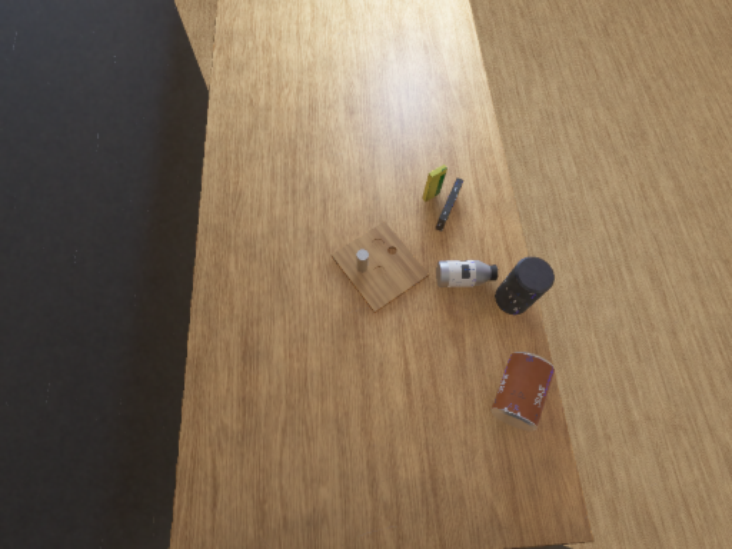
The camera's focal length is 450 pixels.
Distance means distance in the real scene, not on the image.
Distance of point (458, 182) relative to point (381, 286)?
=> 265 millimetres
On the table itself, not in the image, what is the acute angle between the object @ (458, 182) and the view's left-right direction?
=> 66°
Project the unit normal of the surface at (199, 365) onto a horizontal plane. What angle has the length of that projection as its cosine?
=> 90°
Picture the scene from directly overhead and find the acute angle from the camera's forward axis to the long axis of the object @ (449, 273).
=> 84°
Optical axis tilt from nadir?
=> 23°
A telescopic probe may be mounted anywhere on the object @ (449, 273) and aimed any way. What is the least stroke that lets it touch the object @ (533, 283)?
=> 10 millimetres
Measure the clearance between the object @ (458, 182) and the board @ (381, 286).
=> 75 millimetres
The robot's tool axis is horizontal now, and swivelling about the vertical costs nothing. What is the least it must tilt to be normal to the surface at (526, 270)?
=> 89°
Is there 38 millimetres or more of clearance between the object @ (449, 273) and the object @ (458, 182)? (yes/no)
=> yes
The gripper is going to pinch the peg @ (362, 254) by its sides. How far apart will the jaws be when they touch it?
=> 21 millimetres
